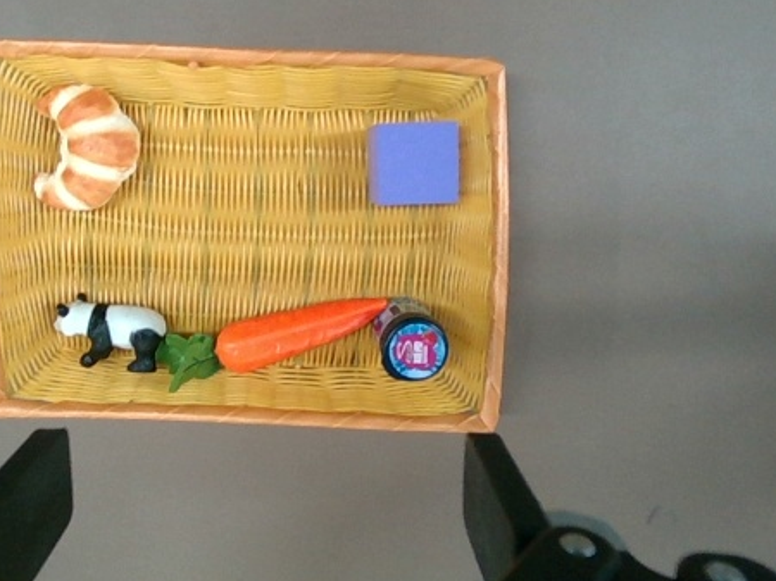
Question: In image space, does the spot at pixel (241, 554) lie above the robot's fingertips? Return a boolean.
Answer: False.

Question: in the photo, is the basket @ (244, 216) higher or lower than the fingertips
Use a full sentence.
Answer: The basket @ (244, 216) is higher in the photo.

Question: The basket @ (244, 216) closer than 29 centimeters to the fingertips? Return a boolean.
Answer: False

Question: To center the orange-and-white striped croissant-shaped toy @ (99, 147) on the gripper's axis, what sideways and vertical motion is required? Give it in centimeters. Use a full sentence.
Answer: To center the orange-and-white striped croissant-shaped toy @ (99, 147) on the tool axis, the gripper moves 14.8 centimeters to the left and 8.6 centimeters up.

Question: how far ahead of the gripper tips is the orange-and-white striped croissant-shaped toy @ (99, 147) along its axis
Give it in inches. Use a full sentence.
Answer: Moving straight along its axis, the tool tip reaches the level of the orange-and-white striped croissant-shaped toy @ (99, 147) after 13.6 inches.

